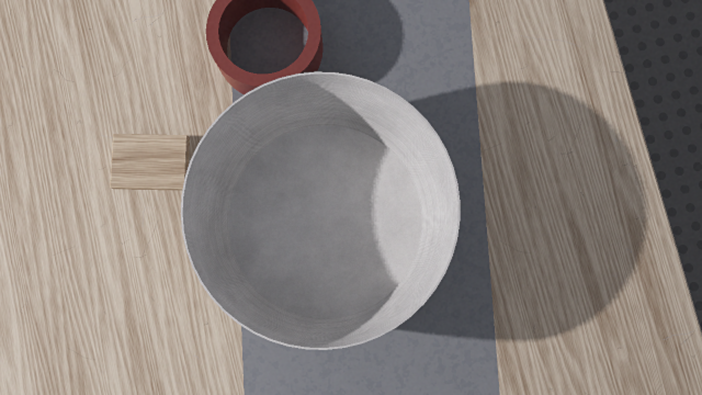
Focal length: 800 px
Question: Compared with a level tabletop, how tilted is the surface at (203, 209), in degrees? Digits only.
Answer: 78

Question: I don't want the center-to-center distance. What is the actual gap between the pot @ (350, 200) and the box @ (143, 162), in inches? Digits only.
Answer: 1.5

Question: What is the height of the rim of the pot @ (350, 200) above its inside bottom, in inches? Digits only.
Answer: 3.8

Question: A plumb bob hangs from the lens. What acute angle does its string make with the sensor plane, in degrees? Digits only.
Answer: 83

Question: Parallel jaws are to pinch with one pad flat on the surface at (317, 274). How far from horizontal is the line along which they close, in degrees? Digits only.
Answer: 90

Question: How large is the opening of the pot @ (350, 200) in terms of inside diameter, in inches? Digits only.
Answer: 8.1

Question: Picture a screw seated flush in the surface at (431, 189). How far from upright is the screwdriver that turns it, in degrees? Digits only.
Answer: 77

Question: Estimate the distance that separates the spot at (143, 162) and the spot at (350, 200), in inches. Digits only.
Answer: 7.2

